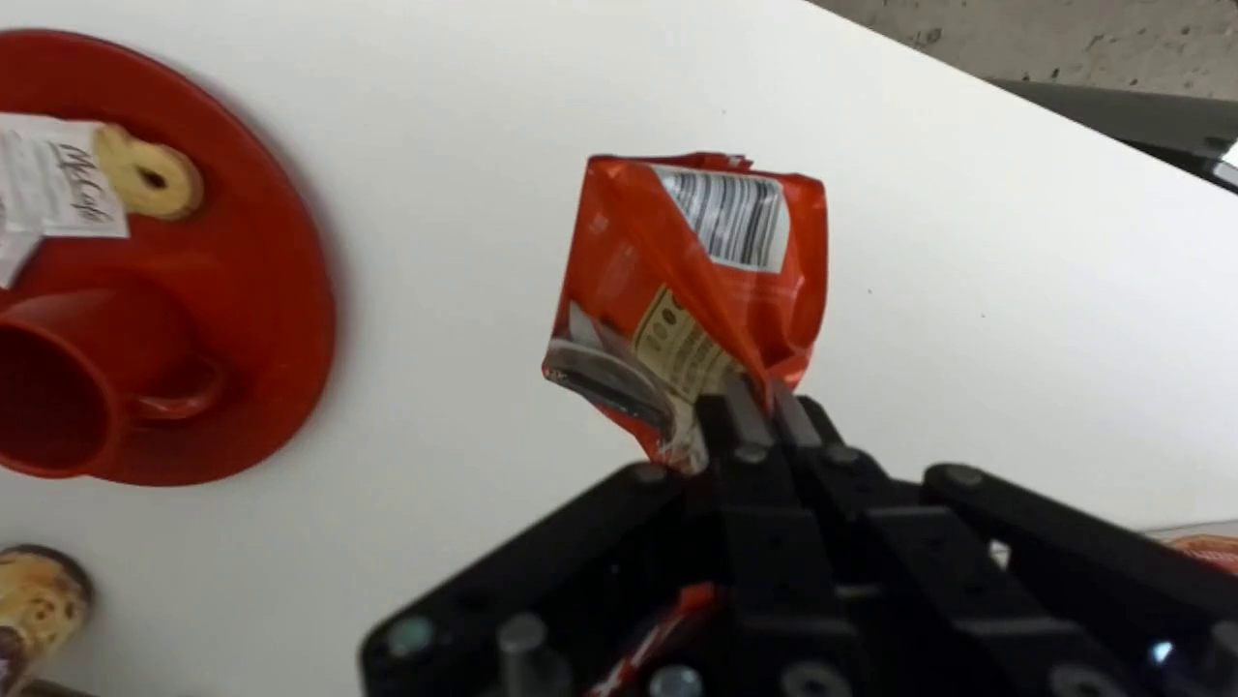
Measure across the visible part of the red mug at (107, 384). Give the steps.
Real span ~ 8.5 cm
Edge pixels: (95, 289), (117, 452)
Apparent span = sqrt((117 - 95)**2 + (452 - 289)**2) = 164 px
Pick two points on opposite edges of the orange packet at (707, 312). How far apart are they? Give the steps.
Real span ~ 6.7 cm
Edge pixels: (564, 281), (815, 337)
Apparent span = sqrt((815 - 564)**2 + (337 - 281)**2) = 257 px
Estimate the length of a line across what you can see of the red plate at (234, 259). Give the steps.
Real span ~ 16.6 cm
Edge pixels: (34, 258), (322, 258)
Apparent span = 322 - 34 = 288 px
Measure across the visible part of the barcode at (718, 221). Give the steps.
Real span ~ 2.1 cm
Edge pixels: (714, 259), (723, 174)
Apparent span = sqrt((723 - 714)**2 + (259 - 174)**2) = 85 px
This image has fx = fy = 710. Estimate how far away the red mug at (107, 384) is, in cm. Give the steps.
Distance from the camera = focal length * real span / apparent span = 710 * 8.5 / 164 = 36.8 cm
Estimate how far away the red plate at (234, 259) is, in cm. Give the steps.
Distance from the camera = focal length * real span / apparent span = 710 * 16.6 / 288 = 40.9 cm
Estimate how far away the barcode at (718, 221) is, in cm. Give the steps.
Distance from the camera = focal length * real span / apparent span = 710 * 2.1 / 85 = 17.5 cm
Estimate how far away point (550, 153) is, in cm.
36.2
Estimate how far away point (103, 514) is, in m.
0.47
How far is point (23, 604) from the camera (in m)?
0.46
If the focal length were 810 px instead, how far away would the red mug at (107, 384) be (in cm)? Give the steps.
Distance from the camera = focal length * real span / apparent span = 810 * 8.5 / 164 = 42.0 cm
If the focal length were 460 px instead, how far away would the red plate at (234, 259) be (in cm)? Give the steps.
Distance from the camera = focal length * real span / apparent span = 460 * 16.6 / 288 = 26.5 cm
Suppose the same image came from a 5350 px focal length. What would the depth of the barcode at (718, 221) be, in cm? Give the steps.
Distance from the camera = focal length * real span / apparent span = 5350 * 2.1 / 85 = 132.2 cm
